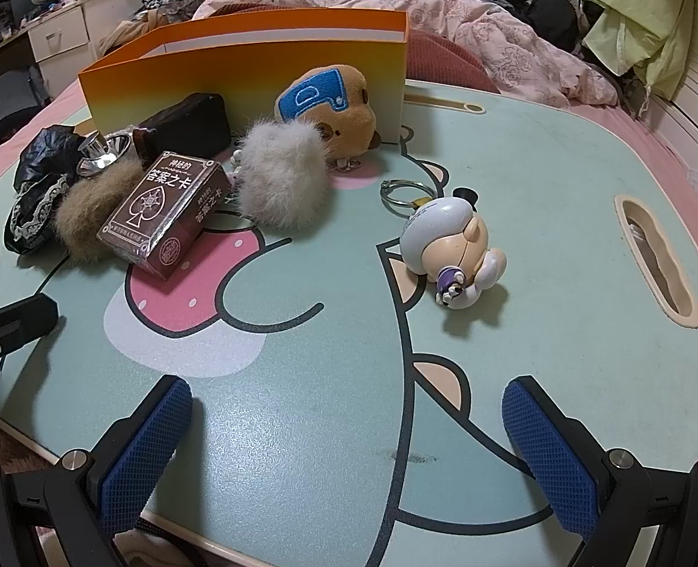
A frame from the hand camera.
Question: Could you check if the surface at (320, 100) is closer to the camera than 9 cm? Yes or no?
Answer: No

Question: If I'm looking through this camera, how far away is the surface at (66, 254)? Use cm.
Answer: Around 15.8 cm.

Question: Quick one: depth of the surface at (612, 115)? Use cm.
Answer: Around 66.9 cm.

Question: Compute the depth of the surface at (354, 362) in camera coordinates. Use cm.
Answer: I'd estimate 12.2 cm.

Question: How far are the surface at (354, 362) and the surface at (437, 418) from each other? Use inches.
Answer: ~1.3 in

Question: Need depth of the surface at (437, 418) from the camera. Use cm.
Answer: It's 10.8 cm away.

